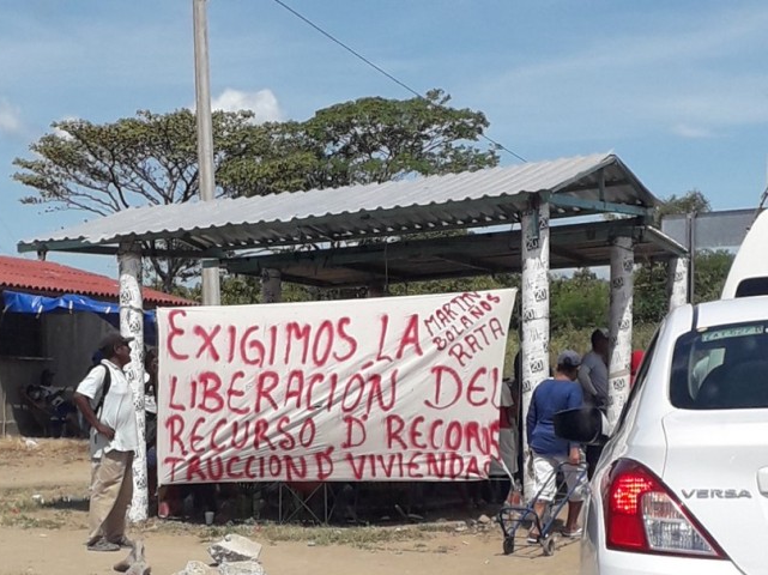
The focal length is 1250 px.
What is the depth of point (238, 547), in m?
9.188
